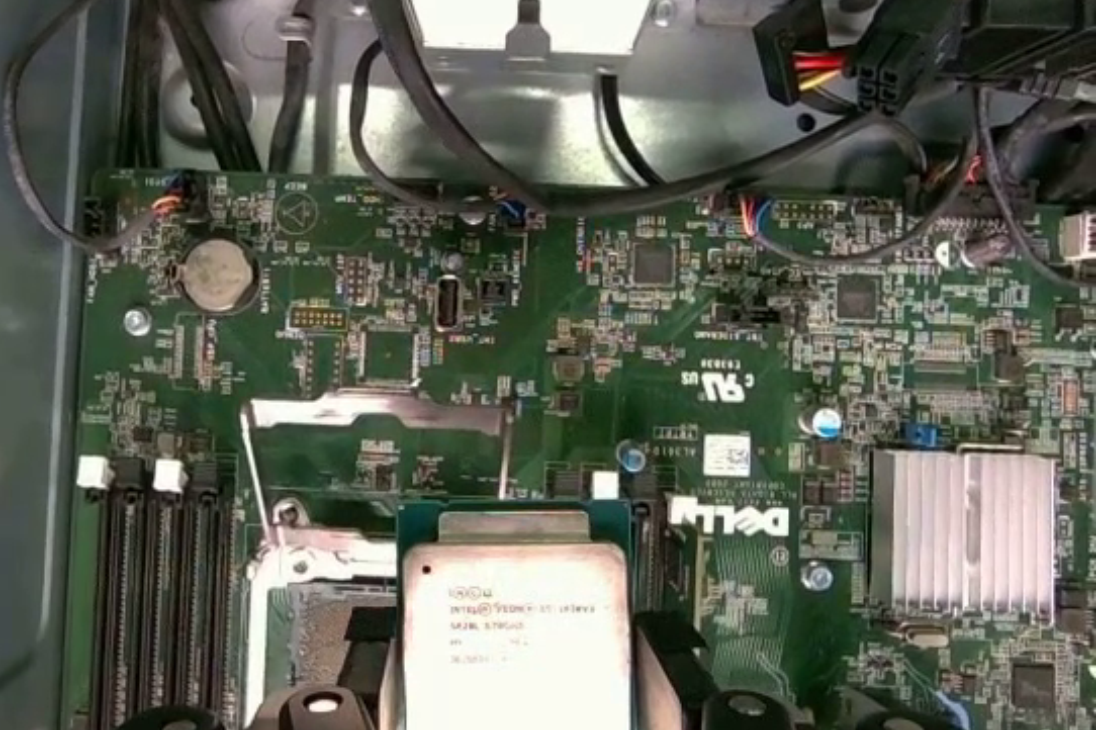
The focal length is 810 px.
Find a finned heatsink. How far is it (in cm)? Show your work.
Pixel: (963, 524)
Endpoints: (871, 530), (1053, 536)
Size in pixels = √((1053 − 871)² + (536 − 530)²) = 182 px
Real size ≈ 4.8 cm
Depth = focal length × real size / size in pixels = 810 × 4.8 / 182 = 21.4 cm
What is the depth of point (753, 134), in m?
0.24
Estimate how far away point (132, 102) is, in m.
0.24
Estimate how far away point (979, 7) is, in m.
0.16
